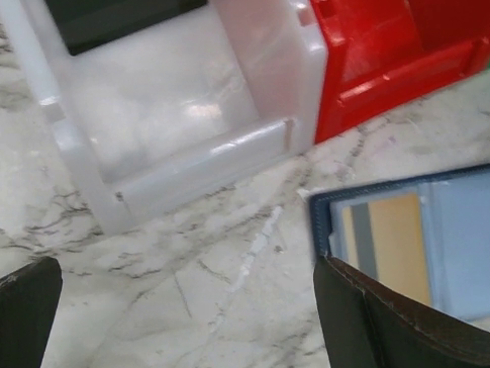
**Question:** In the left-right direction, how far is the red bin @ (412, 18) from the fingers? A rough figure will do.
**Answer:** 137mm to the right.

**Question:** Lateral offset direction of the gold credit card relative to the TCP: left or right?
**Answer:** Right.

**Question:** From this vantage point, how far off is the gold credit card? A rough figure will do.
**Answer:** 271mm.

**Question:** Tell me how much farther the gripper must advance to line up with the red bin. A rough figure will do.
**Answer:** 188mm.

